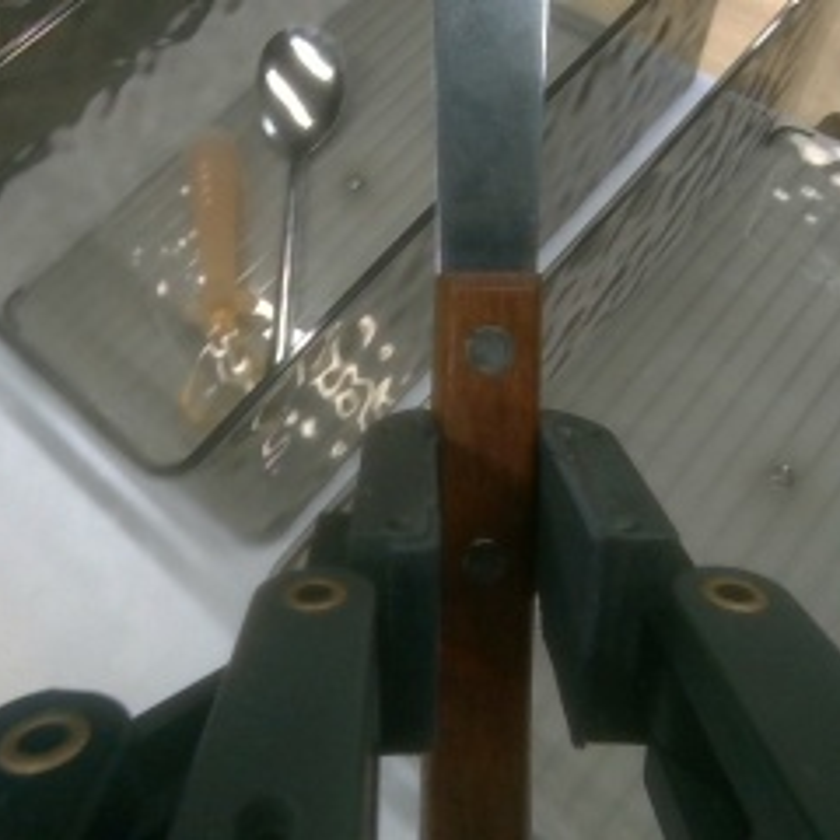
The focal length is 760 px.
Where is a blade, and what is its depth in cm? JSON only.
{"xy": [495, 113], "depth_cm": 8.2}
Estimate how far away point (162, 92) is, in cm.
29.3
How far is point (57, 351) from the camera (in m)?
0.282
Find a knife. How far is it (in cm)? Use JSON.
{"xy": [495, 411], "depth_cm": 8.4}
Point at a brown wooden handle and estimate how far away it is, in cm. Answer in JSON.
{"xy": [484, 365], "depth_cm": 8.4}
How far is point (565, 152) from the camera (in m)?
0.243
